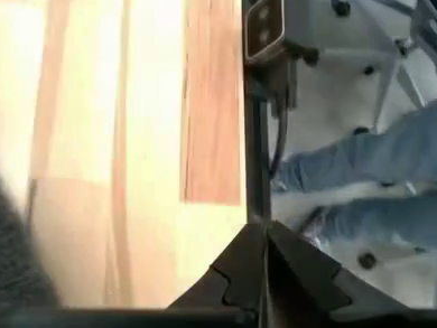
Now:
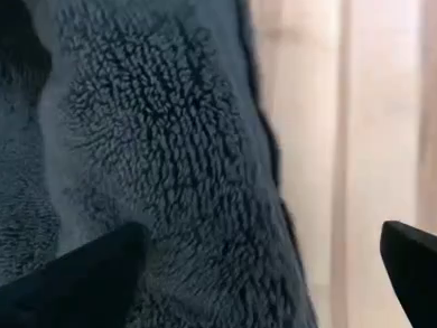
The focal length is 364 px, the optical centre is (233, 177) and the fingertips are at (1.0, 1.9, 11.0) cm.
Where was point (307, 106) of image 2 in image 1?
[94, 46]
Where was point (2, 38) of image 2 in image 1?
out of view
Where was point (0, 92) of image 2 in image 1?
out of view
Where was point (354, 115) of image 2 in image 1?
[133, 60]
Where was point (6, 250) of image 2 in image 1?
out of view
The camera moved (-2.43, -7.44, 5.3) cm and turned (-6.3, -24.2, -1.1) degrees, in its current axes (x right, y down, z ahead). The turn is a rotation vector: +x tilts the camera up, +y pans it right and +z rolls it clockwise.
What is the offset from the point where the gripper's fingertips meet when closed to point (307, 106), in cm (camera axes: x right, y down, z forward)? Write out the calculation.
In image 1: (94, 46)
Lens distortion: small
Without the rotation = (94, 46) rotated by (6.3, 24.2, 1.1) degrees = (254, 8)
Parallax in y = 8 - 106 = -98 px
Pixels from centre = 8 - 177 = -169 px
Depth = (focal length · move down - pixels from centre · move ahead) / parallax = (364 · (-7.44) - (-169) · 5.3) / (-98) = (-2708.16 - (-895.7)) / (-98) = -1812.46 / (-98) = 18.5 cm
Right of the camera = (x - centre x) · depth / focal length = (307 - 233) · 18.5 / 364 = 3.8 cm
Down from the camera = (y - centre y) · depth / focal length = (106 - 177) · 18.5 / 364 = -3.6 cm
From the fingertips = (right, down, depth) - fingertips = (3.8, -3.6, 18.5) - (1.0, 1.9, 11.0) = (2.8, -5.5, 7.5) cm
Would the fingertips close on that exact spot? no
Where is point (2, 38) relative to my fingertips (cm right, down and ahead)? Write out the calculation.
In image 1: out of view, so can't triangulate
Depth ≈ 15.3 cm
Right of the camera = (x - centre x) · depth / focal length = (2 - 233) · 15.3 / 364 = -9.7 cm
Down from the camera = (y - centre y) · depth / focal length = (38 - 177) · 15.3 / 364 = -5.8 cm
From the fingertips = (right, down, depth) - fingertips = (-9.7, -5.8, 15.3) - (1.0, 1.9, 11.0) = (-10.7, -7.7, 4.3) cm
Would the fingertips close on that exact spot? no
